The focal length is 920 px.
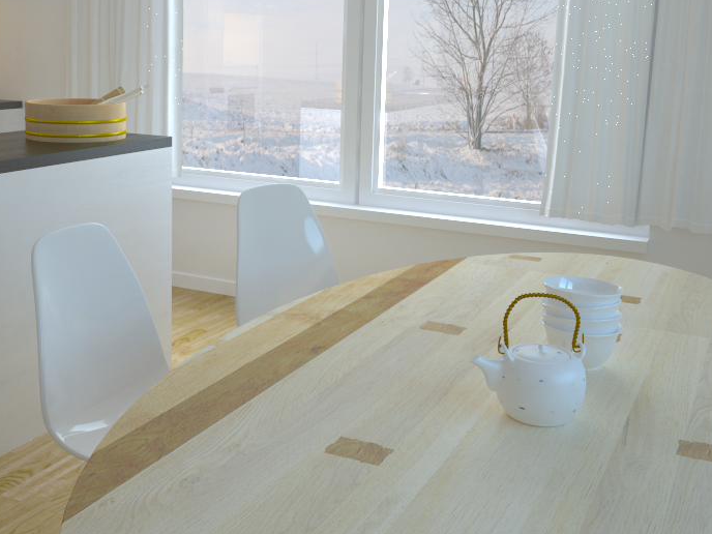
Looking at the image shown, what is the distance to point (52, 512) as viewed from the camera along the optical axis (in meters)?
2.64

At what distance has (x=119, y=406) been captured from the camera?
2.17 m

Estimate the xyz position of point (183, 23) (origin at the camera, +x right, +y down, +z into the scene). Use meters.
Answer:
(-0.91, -1.29, 4.72)

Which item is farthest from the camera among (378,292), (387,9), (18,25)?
(18,25)

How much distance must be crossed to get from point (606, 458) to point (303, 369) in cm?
57

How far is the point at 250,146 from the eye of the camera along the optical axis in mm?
4708

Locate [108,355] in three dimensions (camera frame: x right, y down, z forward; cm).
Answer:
(-59, 21, 218)

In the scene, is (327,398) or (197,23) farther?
(197,23)

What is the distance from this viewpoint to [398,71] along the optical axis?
429 centimetres

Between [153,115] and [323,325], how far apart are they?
2.97m

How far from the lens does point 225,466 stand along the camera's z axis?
53.5 inches

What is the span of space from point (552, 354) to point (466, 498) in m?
0.35

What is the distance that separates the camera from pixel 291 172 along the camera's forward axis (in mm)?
4639

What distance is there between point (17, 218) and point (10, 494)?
2.71 feet

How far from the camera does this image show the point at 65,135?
10.7 feet

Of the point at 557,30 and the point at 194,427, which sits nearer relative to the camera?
the point at 194,427

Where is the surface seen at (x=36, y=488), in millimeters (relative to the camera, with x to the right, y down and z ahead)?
(-950, 657, 2769)

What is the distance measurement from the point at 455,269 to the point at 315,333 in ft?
2.29

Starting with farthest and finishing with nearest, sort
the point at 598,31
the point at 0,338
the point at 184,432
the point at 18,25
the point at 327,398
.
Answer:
the point at 18,25 → the point at 598,31 → the point at 0,338 → the point at 327,398 → the point at 184,432

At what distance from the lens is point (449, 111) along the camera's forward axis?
423 cm

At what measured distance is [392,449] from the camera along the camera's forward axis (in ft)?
4.72

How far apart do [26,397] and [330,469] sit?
197 centimetres

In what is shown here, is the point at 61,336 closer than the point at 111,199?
Yes
